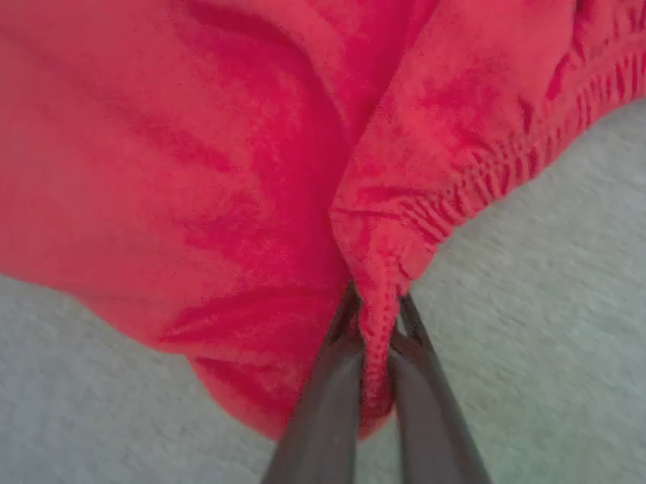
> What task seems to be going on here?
The gripper seems to be grasping a piece of clothing, perhaps to lift or fold it.
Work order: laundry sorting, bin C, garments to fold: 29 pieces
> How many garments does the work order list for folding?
29 pieces
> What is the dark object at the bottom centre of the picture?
The gripper's jaws
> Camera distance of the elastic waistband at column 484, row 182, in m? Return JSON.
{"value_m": 0.096}
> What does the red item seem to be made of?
It seems to be made of soft fabric.
